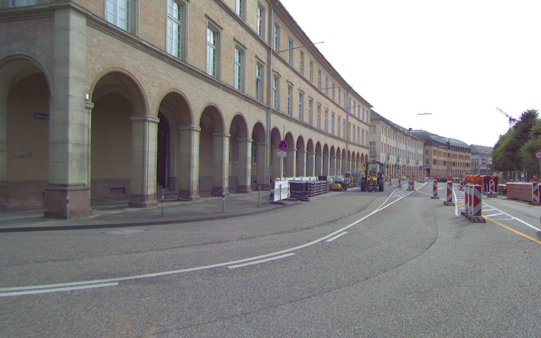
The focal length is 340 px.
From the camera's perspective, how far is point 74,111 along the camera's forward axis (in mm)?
10431

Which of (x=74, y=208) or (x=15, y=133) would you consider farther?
(x=15, y=133)

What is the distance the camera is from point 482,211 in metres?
13.0

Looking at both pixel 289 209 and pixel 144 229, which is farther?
pixel 289 209

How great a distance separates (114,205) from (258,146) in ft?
43.6

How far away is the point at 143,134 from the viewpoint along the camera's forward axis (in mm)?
13333

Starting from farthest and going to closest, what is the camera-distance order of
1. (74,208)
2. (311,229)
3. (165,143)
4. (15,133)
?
(165,143) > (15,133) > (74,208) > (311,229)

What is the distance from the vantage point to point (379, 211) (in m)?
13.3

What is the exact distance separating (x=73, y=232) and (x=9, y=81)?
6687mm

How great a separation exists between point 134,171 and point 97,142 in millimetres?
3130

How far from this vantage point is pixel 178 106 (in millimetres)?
16059

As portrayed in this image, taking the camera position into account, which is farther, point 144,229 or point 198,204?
point 198,204

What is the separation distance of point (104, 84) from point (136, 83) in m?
2.21

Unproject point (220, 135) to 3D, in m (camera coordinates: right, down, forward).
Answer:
(-2.74, -1.77, 19.07)

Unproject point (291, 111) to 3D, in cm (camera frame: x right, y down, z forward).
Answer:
(188, -490, 3005)

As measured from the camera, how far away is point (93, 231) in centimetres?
860

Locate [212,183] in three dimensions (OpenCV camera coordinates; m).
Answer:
(-3.22, 0.78, 19.21)

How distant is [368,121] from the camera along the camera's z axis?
75892 mm

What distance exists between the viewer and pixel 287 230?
887 cm

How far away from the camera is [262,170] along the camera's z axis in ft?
81.5

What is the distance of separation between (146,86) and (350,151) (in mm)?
45561

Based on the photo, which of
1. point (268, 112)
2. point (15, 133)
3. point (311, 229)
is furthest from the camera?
point (268, 112)

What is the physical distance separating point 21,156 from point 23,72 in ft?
9.08
